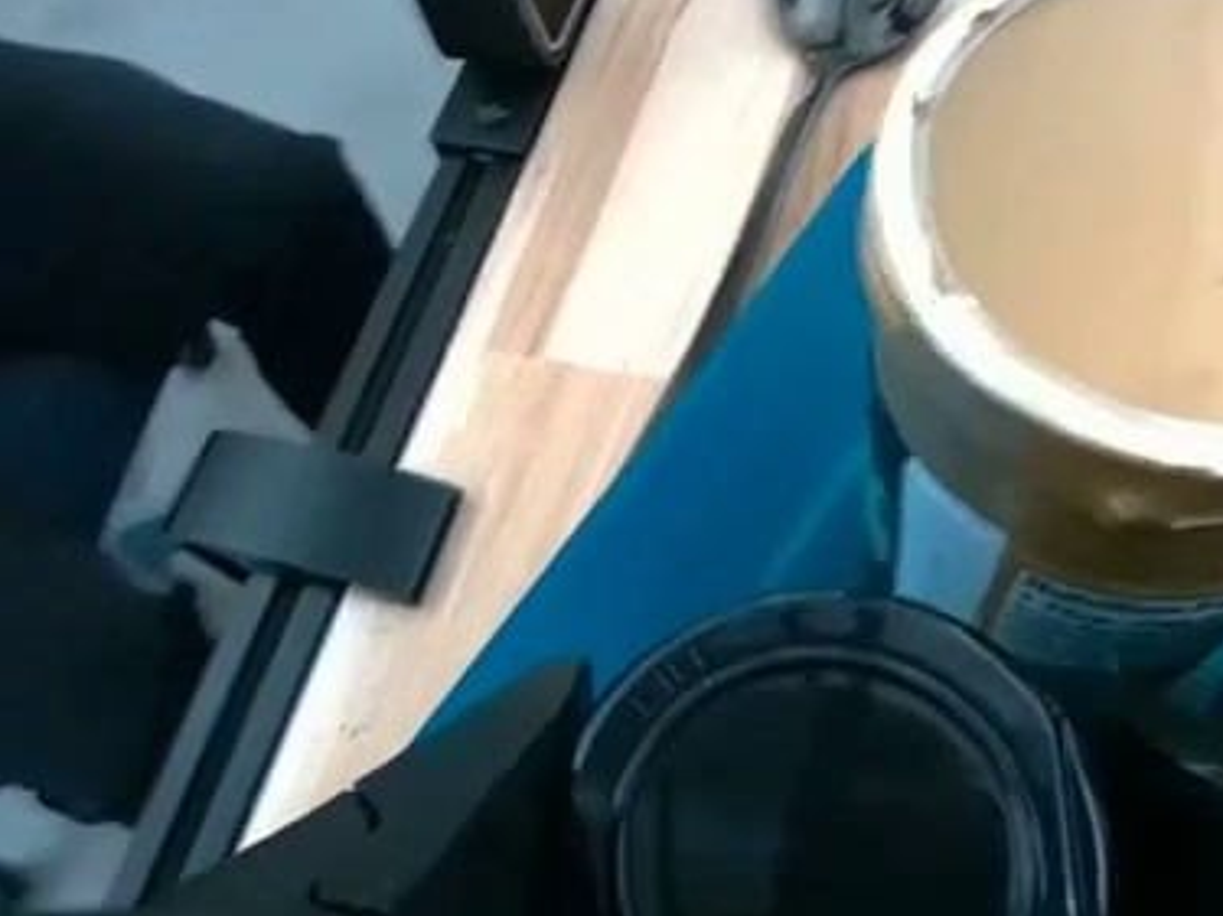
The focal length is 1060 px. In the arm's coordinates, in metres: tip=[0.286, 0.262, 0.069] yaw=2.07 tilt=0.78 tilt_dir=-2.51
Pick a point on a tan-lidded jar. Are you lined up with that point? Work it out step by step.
Tan-lidded jar: pixel (1218, 213)
Spot straight below the gripper: (828, 706)
Gap right in the picture ≈ 0.035 m
Gap up in the picture ≈ 0.033 m
Picture right, in the arm's axes = (cos(yaw), sin(yaw)) = (cos(2.07), sin(2.07)) = (-0.479, 0.878)
Picture up, in the arm's axes = (-sin(yaw), cos(yaw)) = (-0.878, -0.479)
Move = gap right × picture right + gap up × picture up = 0.035 × (-0.479, 0.878) + 0.033 × (-0.878, -0.479) = (-0.046, 0.015) m
Goal = tip + move = (0.286, 0.262) + (-0.046, 0.015) = (0.240, 0.277) m
Length of the move = √((-0.046)² + 0.015²) = 0.048 m
Lined up (within 0.02 m)? 0.048 ≥ 0.02, so no
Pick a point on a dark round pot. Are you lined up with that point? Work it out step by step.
Dark round pot: pixel (823, 865)
Spot straight below the gripper: (828, 706)
Gap right in the picture ≈ 0.000 m
Gap up in the picture ≈ -0.018 m
Picture right, in the arm's axes = (cos(yaw), sin(yaw)) = (cos(2.07), sin(2.07)) = (-0.479, 0.878)
Picture up, in the arm's axes = (-sin(yaw), cos(yaw)) = (-0.878, -0.479)
Move = gap right × picture right + gap up × picture up = 0.000 × (-0.479, 0.878) + (-0.018) × (-0.878, -0.479) = (0.016, 0.009) m
Goal = tip + move = (0.286, 0.262) + (0.016, 0.009) = (0.302, 0.271) m
Length of the move = √(0.016² + 0.009²) = 0.018 m
Lined up (within 0.02 m)? 0.018 < 0.02, so yes
